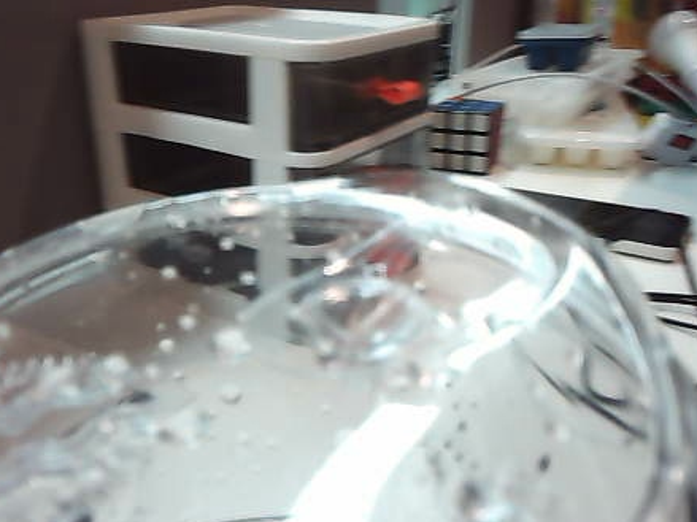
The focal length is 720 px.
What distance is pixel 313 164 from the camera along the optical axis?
1.137 ft

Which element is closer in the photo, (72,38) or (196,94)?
(196,94)

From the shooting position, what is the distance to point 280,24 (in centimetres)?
39.0

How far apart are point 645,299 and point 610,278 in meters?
0.023

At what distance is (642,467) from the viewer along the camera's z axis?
287mm

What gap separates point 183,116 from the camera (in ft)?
1.227

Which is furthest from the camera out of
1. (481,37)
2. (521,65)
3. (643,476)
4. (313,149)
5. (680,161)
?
(481,37)

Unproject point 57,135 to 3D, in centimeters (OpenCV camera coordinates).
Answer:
(-16.2, -7.0, 40.3)

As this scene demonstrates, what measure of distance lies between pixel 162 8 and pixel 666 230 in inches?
14.45

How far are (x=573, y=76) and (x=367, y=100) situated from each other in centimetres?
38.6

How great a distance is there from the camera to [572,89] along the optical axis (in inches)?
26.70

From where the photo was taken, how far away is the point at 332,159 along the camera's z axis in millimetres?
353

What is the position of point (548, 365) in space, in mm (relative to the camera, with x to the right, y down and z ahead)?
(95, 50, 343)

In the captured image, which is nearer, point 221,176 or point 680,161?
point 221,176

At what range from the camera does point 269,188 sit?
14.02 inches

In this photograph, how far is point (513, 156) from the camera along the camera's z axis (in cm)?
69.0

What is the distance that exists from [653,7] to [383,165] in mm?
587
